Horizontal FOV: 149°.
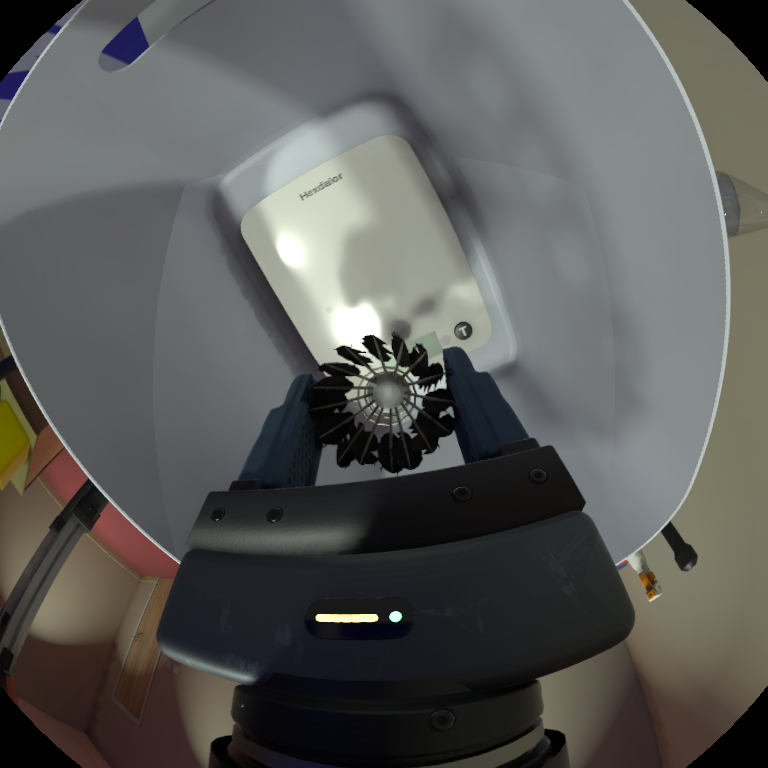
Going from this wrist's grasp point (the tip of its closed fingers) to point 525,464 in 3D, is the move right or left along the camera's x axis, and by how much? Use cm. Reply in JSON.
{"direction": "right", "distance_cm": 3.4}

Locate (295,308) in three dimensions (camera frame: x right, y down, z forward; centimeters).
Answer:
(-8.2, -7.0, 25.7)

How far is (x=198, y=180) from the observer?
182 millimetres

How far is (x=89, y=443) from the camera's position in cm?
8.1

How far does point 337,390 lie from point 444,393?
0.055 metres

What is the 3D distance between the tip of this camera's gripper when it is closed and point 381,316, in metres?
0.124

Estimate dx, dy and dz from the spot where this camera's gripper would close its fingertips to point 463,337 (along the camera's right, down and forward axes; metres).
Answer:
(0.077, -0.044, 0.115)

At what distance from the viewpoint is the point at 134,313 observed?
12.6 cm

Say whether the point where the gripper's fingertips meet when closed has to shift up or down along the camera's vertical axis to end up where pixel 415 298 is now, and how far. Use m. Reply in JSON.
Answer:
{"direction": "up", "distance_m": 0.076}

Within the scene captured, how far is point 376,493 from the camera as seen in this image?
6.3 centimetres

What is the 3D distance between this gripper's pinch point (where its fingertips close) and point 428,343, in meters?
0.133

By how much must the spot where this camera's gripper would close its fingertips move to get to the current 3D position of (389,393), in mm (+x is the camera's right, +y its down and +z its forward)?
(5, 6, 41)

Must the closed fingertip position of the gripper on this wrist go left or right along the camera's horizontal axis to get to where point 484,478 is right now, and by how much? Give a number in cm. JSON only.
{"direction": "right", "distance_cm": 2.4}

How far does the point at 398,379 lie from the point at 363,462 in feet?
0.228

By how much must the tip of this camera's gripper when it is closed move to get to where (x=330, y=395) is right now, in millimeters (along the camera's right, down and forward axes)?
(-25, 6, -8)

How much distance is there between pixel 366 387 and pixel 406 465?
0.066 metres

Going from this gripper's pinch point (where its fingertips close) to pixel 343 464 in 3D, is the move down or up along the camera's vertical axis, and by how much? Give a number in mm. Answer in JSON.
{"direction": "down", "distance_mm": 39}

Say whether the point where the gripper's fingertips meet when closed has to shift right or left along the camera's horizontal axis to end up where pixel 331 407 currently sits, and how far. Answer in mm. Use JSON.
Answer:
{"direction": "left", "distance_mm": 25}

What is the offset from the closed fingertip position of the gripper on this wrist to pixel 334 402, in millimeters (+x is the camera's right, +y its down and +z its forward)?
(-24, 10, -2)

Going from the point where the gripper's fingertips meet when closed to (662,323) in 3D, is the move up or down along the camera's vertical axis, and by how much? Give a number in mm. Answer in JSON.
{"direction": "up", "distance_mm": 26}
